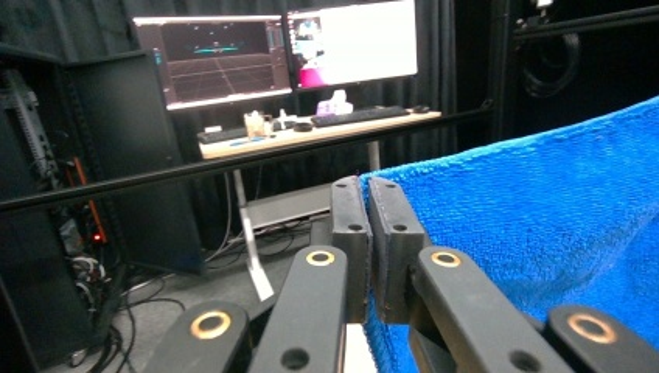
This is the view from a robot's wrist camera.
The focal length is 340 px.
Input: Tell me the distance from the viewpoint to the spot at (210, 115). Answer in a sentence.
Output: The photo places the spot at (210, 115) at a depth of 1.74 metres.
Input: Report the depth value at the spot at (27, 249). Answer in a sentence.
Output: The camera depth at the spot at (27, 249) is 1.09 metres.
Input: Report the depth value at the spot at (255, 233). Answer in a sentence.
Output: The distance between the camera and the spot at (255, 233) comes out to 2.14 metres.
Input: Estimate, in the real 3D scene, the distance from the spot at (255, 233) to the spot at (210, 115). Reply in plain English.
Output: Straight-line distance, the spot at (255, 233) to the spot at (210, 115): 0.79 metres.
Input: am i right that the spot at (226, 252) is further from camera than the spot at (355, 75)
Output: Yes.
